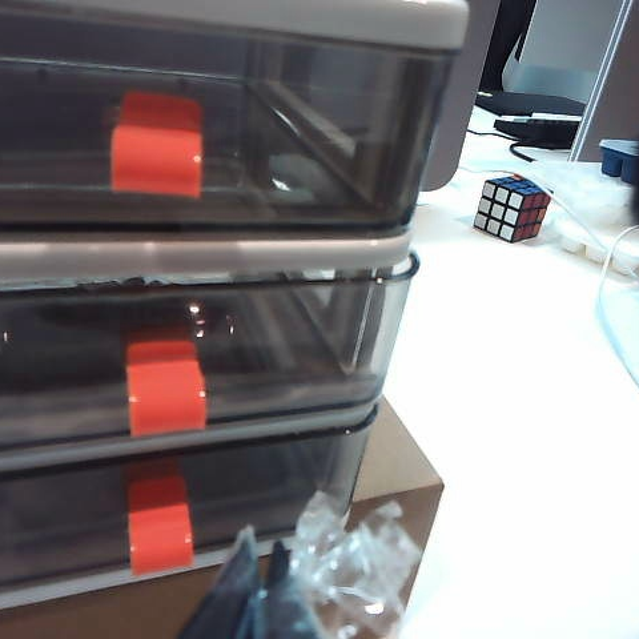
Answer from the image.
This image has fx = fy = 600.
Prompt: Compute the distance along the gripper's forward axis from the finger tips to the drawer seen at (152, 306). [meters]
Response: approximately 0.062 meters

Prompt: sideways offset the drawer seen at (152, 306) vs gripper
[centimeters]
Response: left 3.2 centimeters

